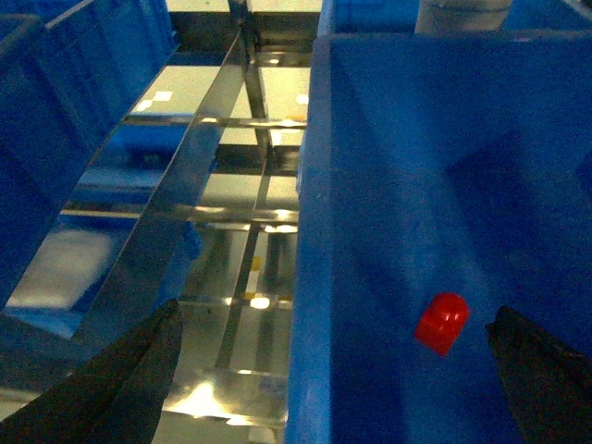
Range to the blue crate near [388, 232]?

41.6 centimetres

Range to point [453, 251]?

39.9 centimetres

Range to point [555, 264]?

38.5 centimetres

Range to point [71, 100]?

47.0 centimetres

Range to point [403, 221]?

42.5 centimetres

